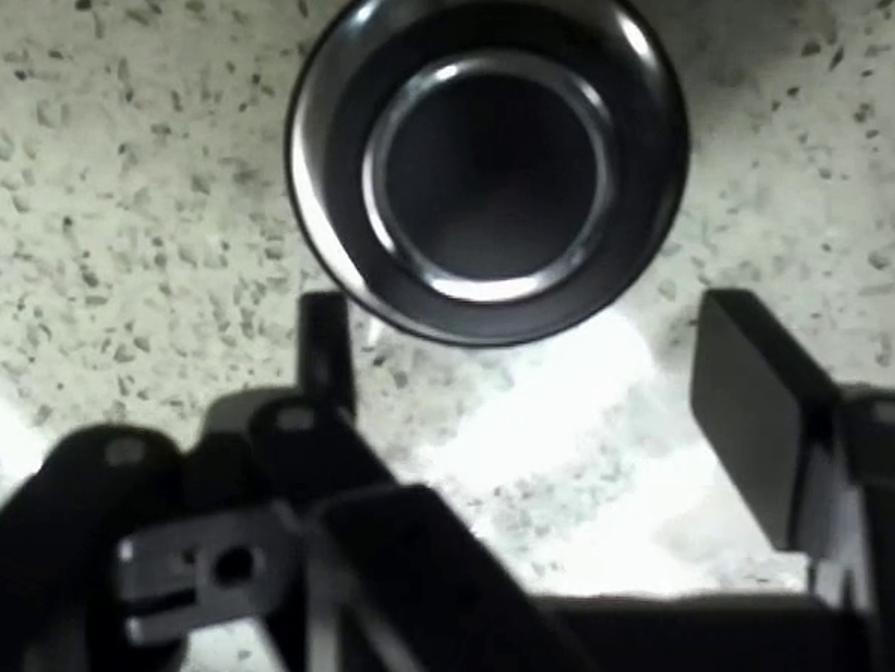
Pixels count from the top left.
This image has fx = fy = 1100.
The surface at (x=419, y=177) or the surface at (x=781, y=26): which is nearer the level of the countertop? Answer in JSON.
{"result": "surface at (x=781, y=26)"}

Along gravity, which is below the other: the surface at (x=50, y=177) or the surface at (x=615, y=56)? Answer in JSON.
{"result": "surface at (x=50, y=177)"}

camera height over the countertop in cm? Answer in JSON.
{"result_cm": 20}

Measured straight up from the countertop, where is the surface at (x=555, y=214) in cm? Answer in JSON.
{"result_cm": 5}

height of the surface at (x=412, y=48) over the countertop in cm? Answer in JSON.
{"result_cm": 5}

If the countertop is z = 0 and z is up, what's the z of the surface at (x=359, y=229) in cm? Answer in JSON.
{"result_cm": 5}

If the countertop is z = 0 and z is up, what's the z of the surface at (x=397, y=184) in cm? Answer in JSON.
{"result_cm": 5}

